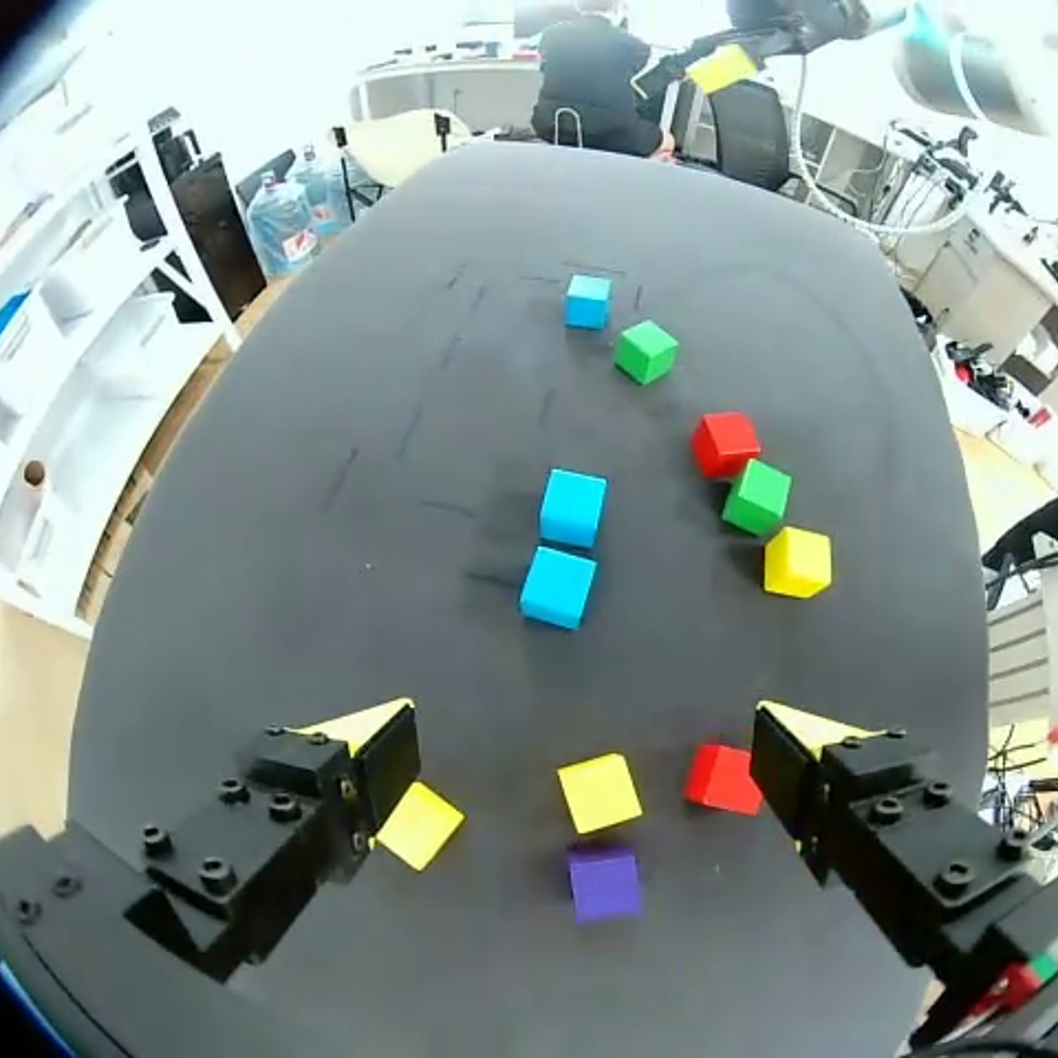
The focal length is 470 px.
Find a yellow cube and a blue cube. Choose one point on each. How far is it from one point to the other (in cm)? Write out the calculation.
Yellow cube: pixel (598, 787), depth ≈ 18.6 cm
Blue cube: pixel (558, 578), depth ≈ 22.6 cm
Difference across the image ≈ 9.4 cm
Depth difference = 22.6 − 18.6 = 4.0 cm
Straight-line distance = √(difference across the image² + depth difference²) = √(9.4² + 4.0²) = 10.2 cm
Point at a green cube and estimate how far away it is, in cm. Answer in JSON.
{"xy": [754, 508], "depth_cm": 25.5}
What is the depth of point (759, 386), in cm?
33.1
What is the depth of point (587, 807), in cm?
18.1
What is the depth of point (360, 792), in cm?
7.2
